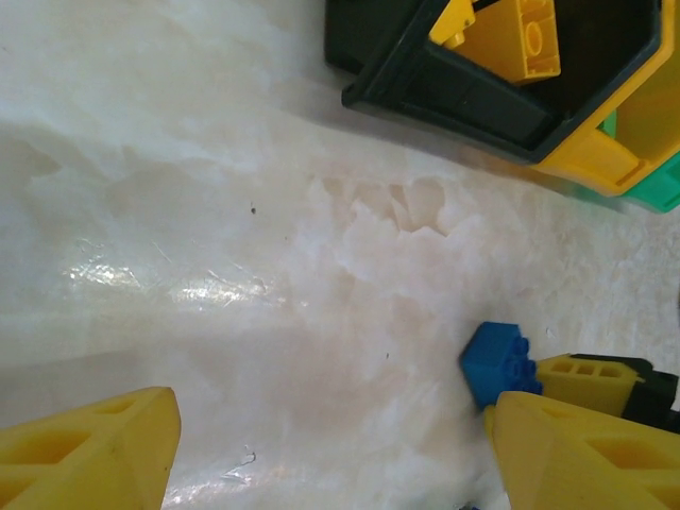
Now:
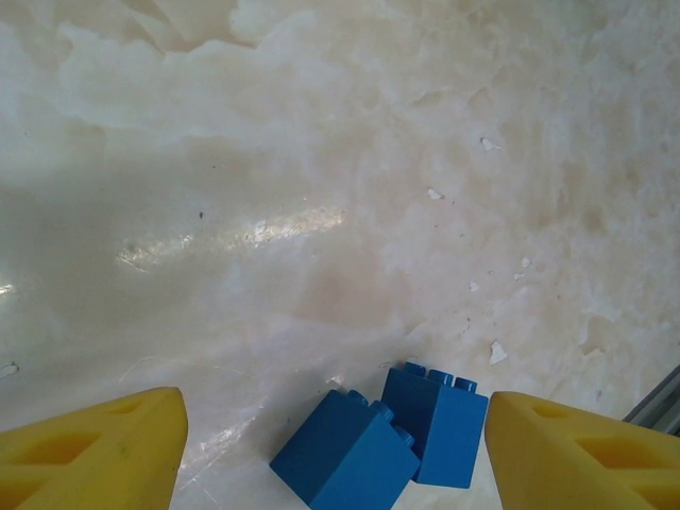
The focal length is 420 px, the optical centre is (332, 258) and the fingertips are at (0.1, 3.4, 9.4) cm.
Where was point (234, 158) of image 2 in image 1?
[415, 317]
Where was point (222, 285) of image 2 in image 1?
[384, 413]
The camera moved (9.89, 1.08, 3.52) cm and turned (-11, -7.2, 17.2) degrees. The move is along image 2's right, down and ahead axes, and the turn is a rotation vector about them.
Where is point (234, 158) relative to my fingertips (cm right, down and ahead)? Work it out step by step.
Same point in image 1: (415, 317)
Lens distortion: small
Without the rotation = (415, 317) rotated by (11, 7.2, -17.2) degrees = (473, 202)
Parallax in x = 473 - 234 = 239 px
Pixels from centre = 473 - 332 = 141 px
Depth = (focal length · move right - pixels from centre · move ahead) / parallax = (420 · 9.89 - 141 · 3.52) / 239 = (4153.8 - 496.32) / 239 = 3657.48 / 239 = 15.3 cm
Right of the camera = (x - centre x) · depth / focal length = (234 - 332) · 15.3 / 420 = -3.6 cm
Down from the camera = (y - centre y) · depth / focal length = (158 - 258) · 15.3 / 420 = -3.6 cm
Offset = (right, down, depth) - fingertips = (-3.6, -3.6, 15.3) - (0.1, 3.4, 9.4) = (-3.7, -7.0, 5.9) cm
Between the fingers? no
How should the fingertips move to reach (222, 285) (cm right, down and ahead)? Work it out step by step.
Same point in image 1: (384, 413)
Lens distortion: small
Without the rotation = (384, 413) rotated by (11, 7.2, -17.2) degrees = (466, 301)
Parallax in x = 466 - 222 = 244 px
Pixels from centre = 466 - 332 = 134 px
Depth = (focal length · move right - pixels from centre · move ahead) / parallax = (420 · 9.89 - 134 · 3.52) / 244 = (4153.8 - 471.68) / 244 = 3682.12 / 244 = 15.1 cm
Right of the camera = (x - centre x) · depth / focal length = (222 - 332) · 15.1 / 420 = -4.0 cm
Down from the camera = (y - centre y) · depth / focal length = (285 - 258) · 15.1 / 420 = 1.0 cm
Offset = (right, down, depth) - fingertips = (-4.0, 1.0, 15.1) - (0.1, 3.4, 9.4) = (-4.1, -2.4, 5.7) cm
Between the fingers? no
